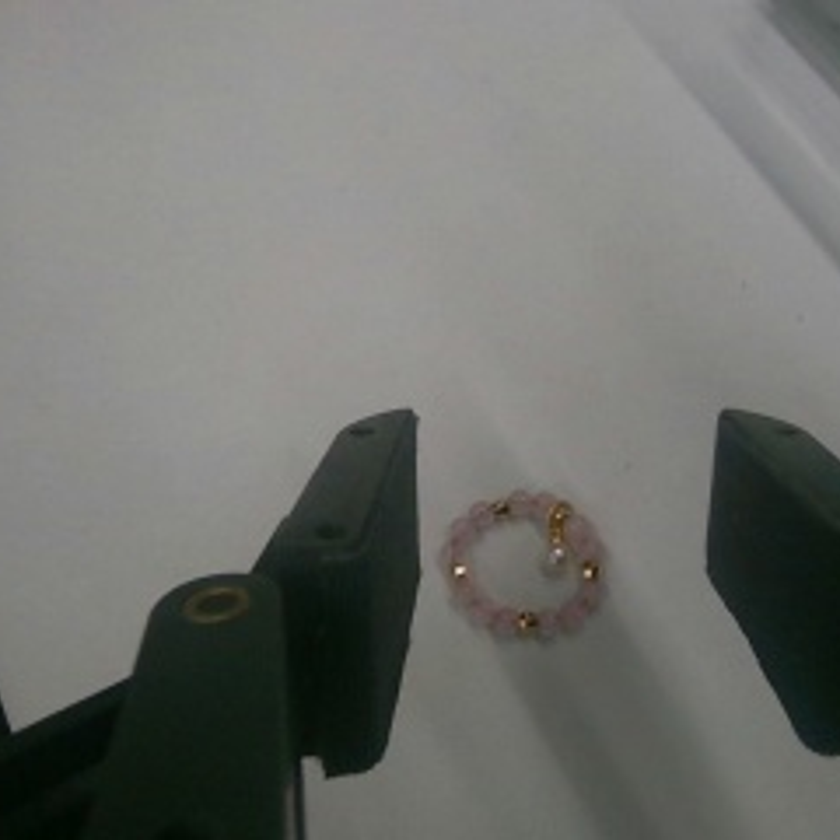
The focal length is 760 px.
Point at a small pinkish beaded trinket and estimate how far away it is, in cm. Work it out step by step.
Position in the image: (575, 551)
Endpoints: (442, 565), (600, 565)
Apparent size = 600 - 442 = 158 px
True size ≈ 2.8 cm
Depth = focal length × true size / apparent size = 760 × 2.8 / 158 = 13.5 cm
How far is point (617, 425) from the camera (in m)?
0.143
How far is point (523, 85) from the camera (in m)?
0.169
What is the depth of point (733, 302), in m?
0.150
